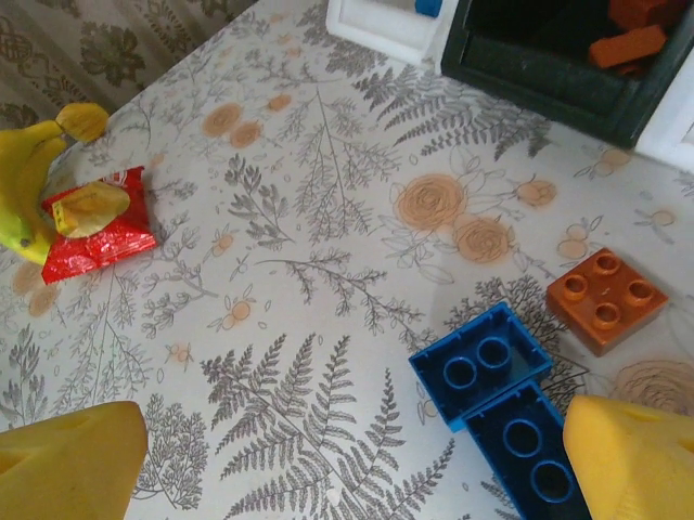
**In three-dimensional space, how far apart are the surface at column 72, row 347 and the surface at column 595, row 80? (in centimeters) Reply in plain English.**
~35.0 cm

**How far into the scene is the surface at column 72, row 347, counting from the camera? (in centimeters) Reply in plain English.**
Somewhere near 28.7 cm.

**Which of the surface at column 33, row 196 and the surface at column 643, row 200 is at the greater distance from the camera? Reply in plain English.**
The surface at column 33, row 196 is further.

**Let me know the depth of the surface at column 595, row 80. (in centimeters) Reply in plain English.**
Estimated at 19.7 cm.

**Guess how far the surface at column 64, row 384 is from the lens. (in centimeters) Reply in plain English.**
Somewhere near 27.2 cm.

